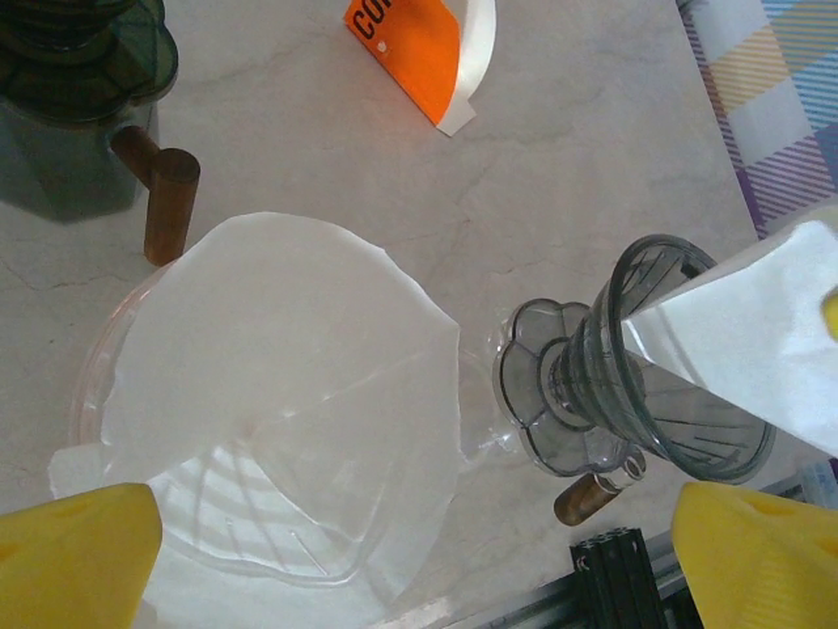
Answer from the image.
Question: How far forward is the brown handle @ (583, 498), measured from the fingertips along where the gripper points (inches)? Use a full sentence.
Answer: In the pointing direction, the distance still to close between the jaws and the brown handle @ (583, 498) is 6.6 in.

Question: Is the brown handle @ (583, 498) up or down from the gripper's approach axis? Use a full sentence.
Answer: For pointing at the brown handle @ (583, 498), the required vertical shift in the gripper's frame is down.

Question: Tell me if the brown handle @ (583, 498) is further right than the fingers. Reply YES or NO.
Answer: YES

